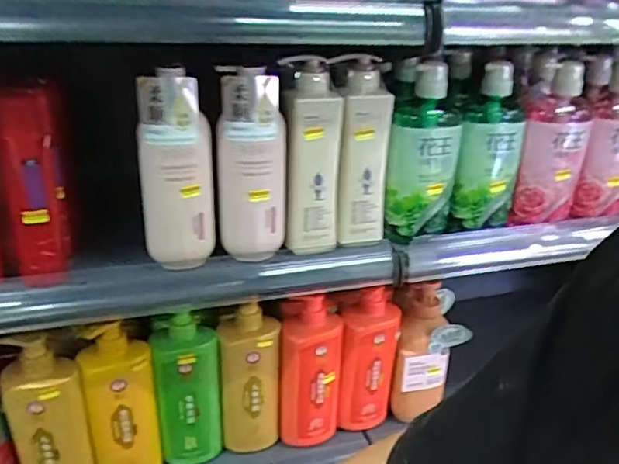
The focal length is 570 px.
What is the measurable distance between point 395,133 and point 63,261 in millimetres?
396

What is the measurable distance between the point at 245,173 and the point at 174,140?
0.082 m

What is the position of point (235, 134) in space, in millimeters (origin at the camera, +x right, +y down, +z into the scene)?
(-77, -101, 591)

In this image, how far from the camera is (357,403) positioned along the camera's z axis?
84.4cm

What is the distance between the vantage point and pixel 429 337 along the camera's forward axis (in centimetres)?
82.4

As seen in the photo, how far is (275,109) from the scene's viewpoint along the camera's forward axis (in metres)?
0.606

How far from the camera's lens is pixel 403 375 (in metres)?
0.853

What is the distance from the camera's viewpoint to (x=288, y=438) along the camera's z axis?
2.708 feet

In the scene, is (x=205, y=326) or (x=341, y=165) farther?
(x=205, y=326)

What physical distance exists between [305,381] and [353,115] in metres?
0.376

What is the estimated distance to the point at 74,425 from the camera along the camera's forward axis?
0.683m

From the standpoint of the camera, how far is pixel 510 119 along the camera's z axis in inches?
28.32

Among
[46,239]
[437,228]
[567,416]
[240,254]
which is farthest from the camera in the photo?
[437,228]

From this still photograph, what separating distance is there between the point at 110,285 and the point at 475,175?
460mm

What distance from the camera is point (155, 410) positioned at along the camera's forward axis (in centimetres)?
73.1

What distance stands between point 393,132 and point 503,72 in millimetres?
161

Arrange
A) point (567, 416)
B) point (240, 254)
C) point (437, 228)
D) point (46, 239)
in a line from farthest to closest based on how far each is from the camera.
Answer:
point (437, 228)
point (240, 254)
point (46, 239)
point (567, 416)

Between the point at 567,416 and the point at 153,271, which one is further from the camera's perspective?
the point at 153,271

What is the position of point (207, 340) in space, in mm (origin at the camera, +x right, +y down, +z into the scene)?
(-134, 142, 742)

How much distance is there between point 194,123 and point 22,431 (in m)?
0.425

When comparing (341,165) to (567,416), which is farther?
(341,165)

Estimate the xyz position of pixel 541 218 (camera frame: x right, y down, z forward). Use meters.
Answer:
(0.319, -0.019, 0.777)

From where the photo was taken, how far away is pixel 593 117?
2.445 ft
